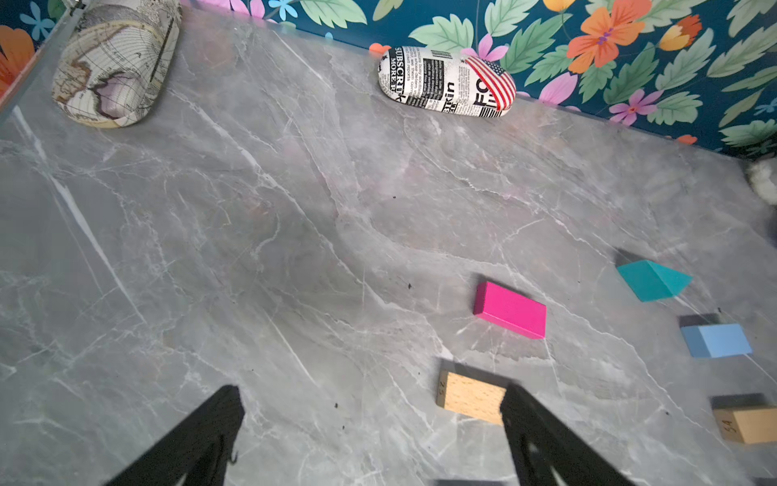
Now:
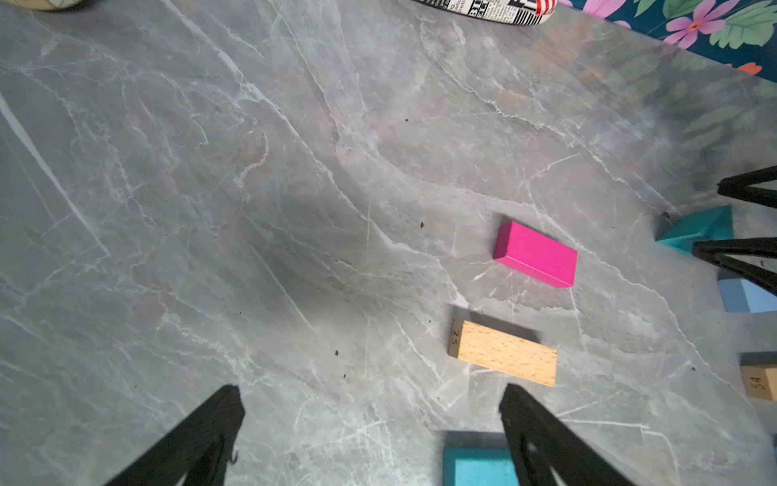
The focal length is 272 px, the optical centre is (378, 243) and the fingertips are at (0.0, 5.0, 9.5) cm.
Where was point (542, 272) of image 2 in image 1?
[516, 325]
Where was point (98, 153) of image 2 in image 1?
[142, 236]
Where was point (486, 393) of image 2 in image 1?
[473, 441]
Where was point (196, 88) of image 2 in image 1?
[223, 179]
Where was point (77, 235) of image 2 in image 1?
[120, 306]
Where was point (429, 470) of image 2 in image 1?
out of view
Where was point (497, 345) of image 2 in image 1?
[479, 395]
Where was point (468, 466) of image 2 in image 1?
out of view
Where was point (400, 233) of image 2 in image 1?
[391, 293]
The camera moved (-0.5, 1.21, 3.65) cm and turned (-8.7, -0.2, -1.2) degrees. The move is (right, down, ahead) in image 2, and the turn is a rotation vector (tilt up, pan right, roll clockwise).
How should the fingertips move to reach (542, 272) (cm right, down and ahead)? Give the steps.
In image 1: (516, 325)
Lens distortion: small
Corrected for the turn = (516, 325) rotated by (8.7, 0.2, 1.2) degrees = (511, 284)
Disparity in x = 511 - 542 = -31 px
Pixels from centre = 511 - 378 = 133 px
Depth = (focal length * move right - pixels from centre * move ahead) / disparity = (272 * (-0.5) - 133 * 3.65) / (-31) = (-136 - 485.45) / (-31) = -621.45 / (-31) = 20.0 cm
Right of the camera = (x - centre x) * depth / focal length = (542 - 378) * 20.0 / 272 = 12.1 cm
Down from the camera = (y - centre y) * depth / focal length = (272 - 243) * 20.0 / 272 = 2.1 cm
From the fingertips = (right, down, depth) - fingertips = (12.1, 2.1, 20.0) - (0.0, 5.0, 9.5) = (12.1, -2.9, 10.5) cm
If I closed now, would that point be between the fingertips? no
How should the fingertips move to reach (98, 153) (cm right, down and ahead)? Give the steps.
In image 1: (142, 236)
Lens distortion: small
Corrected for the turn = (142, 236) rotated by (8.7, 0.2, 1.2) degrees = (140, 189)
Disparity in x = 140 - 98 = 42 px
Pixels from centre = 140 - 378 = -238 px
Depth = (focal length * move right - pixels from centre * move ahead) / disparity = (272 * (-0.5) - (-238) * 3.65) / 42 = (-136 - (-868.7)) / 42 = 732.7 / 42 = 17.4 cm
Right of the camera ≈ -18.0 cm
Down from the camera ≈ -5.5 cm
From the fingertips = (right, down, depth) - fingertips = (-18.0, -5.5, 17.4) - (0.0, 5.0, 9.5) = (-18.0, -10.5, 7.9) cm
If I closed now, would that point be between the fingertips? no
